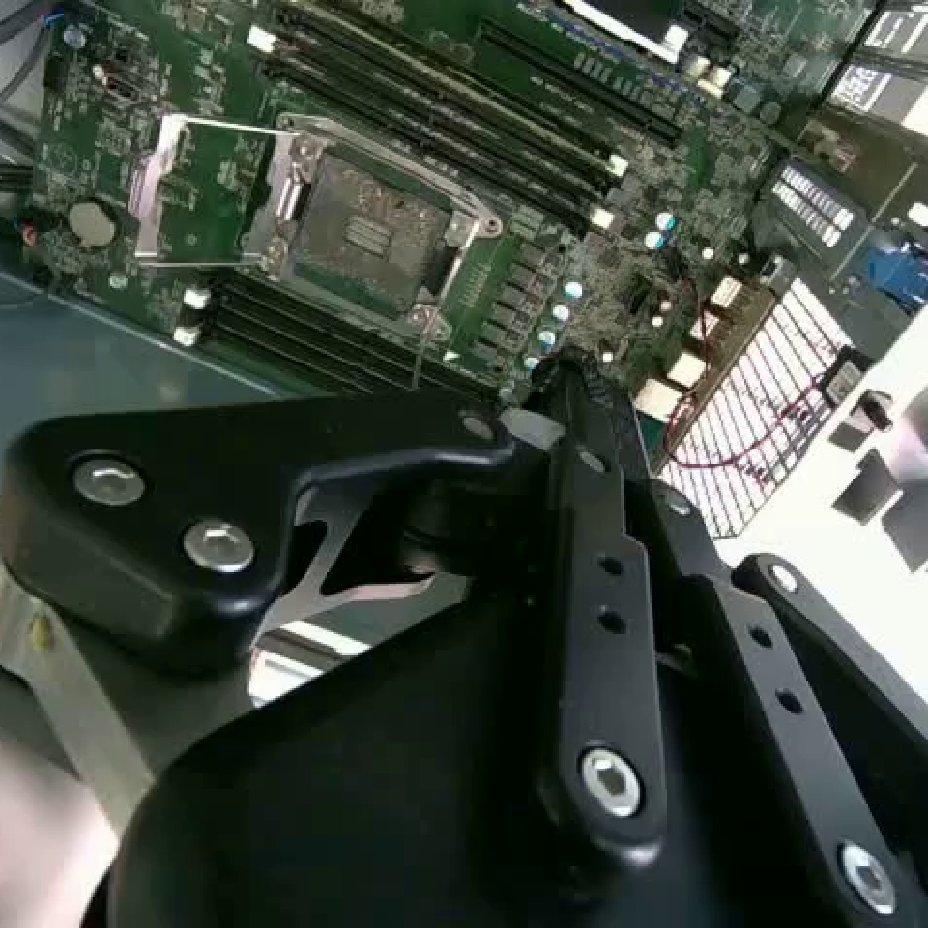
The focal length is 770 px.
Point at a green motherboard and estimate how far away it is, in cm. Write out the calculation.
Pixel: (345, 194)
Endpoints: (33, 199), (754, 199)
Span in pixels = 754 - 33 = 721 px
Real span: about 31.8 cm
Distance = focal length * real span / span in pixels = 770 * 31.8 / 721 = 34.0 cm
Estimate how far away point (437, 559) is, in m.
0.113
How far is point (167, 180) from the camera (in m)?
0.332
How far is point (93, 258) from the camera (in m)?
0.352
